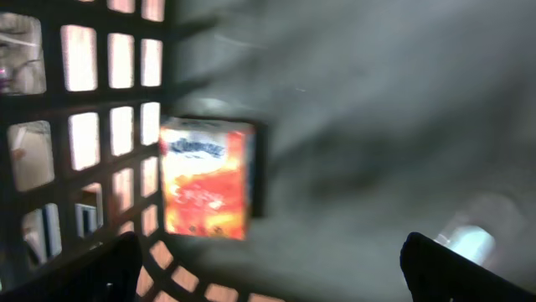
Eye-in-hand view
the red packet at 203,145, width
approximately 2.0 inches

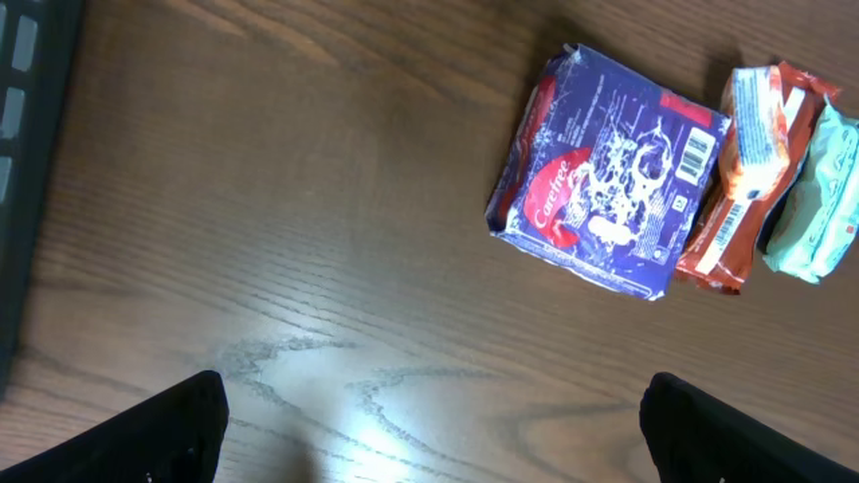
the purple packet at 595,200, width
approximately 4.8 inches

